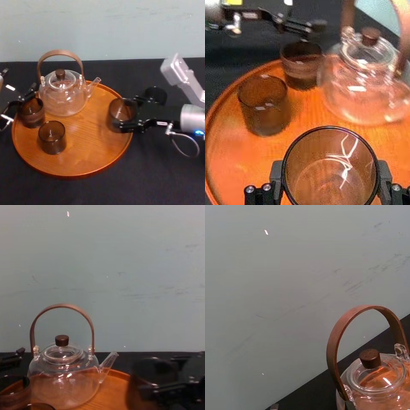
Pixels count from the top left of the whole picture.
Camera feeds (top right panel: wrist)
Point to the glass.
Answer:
(329, 169)

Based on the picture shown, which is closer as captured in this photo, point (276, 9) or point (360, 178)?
point (360, 178)

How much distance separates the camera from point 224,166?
1.018 feet

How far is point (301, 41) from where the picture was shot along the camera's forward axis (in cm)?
41.7

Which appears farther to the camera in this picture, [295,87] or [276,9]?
[295,87]

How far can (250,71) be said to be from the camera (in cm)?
45.8

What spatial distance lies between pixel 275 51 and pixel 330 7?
26.5 cm

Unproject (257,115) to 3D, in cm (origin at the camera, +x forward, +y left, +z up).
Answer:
(31.2, 6.4, -1.7)

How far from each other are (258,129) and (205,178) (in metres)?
0.087

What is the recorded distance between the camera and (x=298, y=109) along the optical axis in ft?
1.245

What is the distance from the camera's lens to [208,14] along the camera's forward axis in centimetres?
33.9

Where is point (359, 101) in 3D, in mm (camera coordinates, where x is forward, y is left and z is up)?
(321, -70, 1)

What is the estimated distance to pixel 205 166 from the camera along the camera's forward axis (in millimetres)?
303

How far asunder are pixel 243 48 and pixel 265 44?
0.157ft

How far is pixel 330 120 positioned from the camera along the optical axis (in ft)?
1.189

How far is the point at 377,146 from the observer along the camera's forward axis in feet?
1.072

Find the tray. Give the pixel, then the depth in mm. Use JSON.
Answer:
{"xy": [223, 148], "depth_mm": 330}

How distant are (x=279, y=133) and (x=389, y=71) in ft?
0.567

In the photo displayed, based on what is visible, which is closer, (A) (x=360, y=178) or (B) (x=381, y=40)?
(A) (x=360, y=178)
